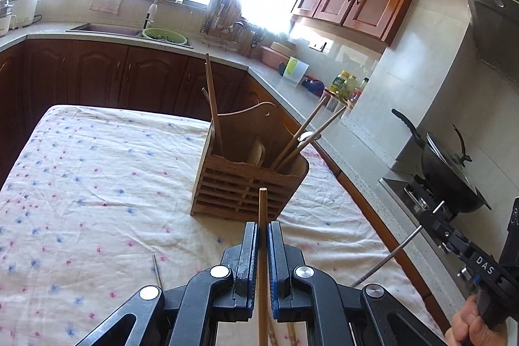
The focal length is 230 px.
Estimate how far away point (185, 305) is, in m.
0.056
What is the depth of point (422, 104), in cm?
69.9
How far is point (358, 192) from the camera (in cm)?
59.9
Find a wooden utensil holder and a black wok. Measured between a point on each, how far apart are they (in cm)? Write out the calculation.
Wooden utensil holder: at (248, 182), depth ~ 32.0 cm
Black wok: at (448, 171), depth ~ 49.9 cm
Offset in the image plane ~ 56.5 cm
Depth offset = 49.9 - 32.0 = 17.9 cm
Straight-line distance = sqrt(offset in the image plane**2 + depth offset**2) = sqrt(56.5**2 + 17.9**2) = 59.3 cm
